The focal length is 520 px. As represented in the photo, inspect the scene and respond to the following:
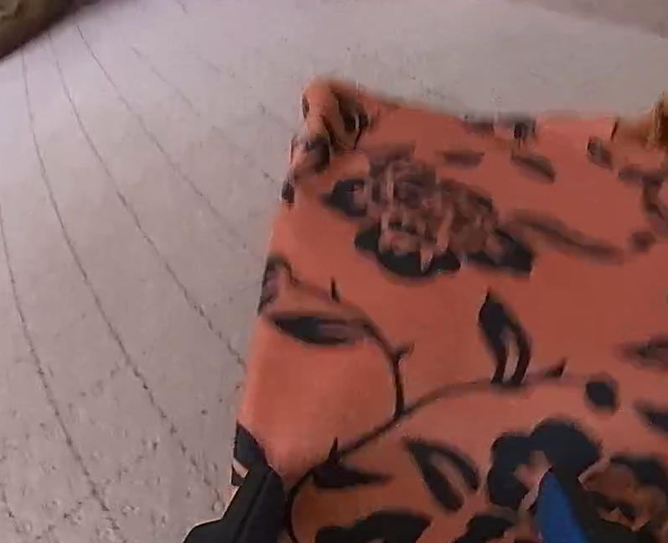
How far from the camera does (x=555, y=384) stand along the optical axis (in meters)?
0.14

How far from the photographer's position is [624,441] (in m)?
0.12

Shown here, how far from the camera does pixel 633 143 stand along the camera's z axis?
255mm

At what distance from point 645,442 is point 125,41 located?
0.51 m

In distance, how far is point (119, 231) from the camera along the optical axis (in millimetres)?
232

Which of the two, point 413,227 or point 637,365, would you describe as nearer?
point 637,365

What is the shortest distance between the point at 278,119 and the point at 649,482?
10.46 inches

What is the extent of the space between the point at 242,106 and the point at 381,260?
0.19 meters

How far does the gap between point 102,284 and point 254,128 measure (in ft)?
0.43

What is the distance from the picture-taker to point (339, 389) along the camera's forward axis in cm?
13.7

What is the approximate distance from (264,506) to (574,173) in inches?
7.97

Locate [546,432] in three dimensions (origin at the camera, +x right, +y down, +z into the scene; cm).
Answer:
(5.8, 4.3, 12.8)

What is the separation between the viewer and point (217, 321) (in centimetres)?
19.0

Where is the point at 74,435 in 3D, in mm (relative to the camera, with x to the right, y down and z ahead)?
(-92, 52, 156)

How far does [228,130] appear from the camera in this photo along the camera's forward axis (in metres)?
0.29

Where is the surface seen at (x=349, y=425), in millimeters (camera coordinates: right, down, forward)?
(4, 40, 131)

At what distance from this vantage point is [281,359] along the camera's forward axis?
0.467ft

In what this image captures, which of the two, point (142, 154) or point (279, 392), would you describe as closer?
point (279, 392)

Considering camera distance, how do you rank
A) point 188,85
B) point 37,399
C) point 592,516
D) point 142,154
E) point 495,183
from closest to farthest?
point 592,516 → point 37,399 → point 495,183 → point 142,154 → point 188,85

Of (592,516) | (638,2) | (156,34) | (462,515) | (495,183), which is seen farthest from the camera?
(638,2)

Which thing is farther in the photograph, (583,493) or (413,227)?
(413,227)

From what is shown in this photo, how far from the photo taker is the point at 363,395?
136 mm

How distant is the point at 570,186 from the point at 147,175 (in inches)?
8.35
